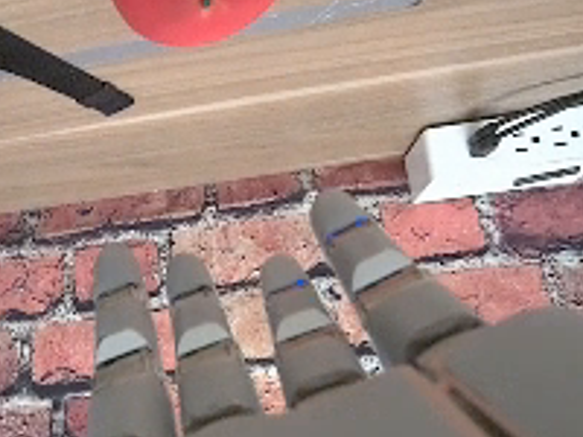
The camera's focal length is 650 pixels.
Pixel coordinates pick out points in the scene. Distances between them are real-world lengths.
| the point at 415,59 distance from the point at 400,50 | 2.0 centimetres |
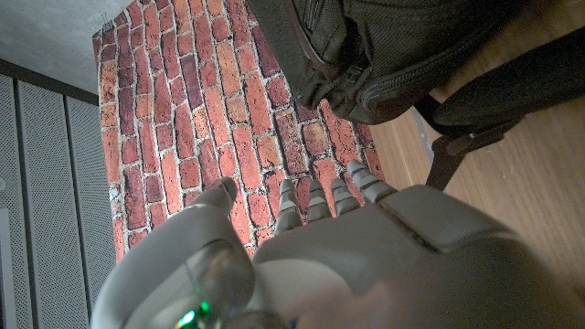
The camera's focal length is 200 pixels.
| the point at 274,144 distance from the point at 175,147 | 34.4 centimetres |
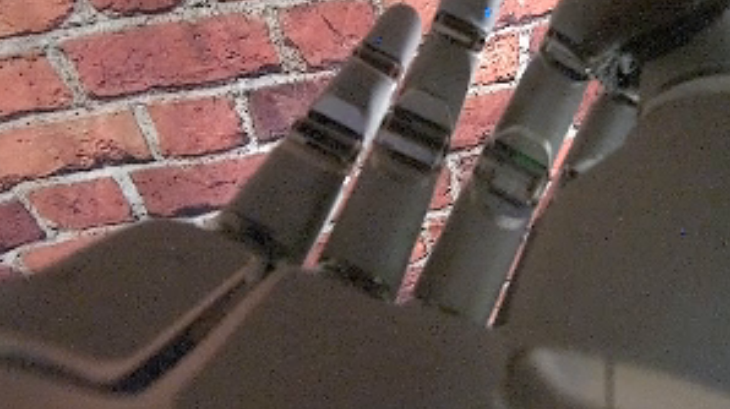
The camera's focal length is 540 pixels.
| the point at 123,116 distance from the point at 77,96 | 3.9 centimetres |
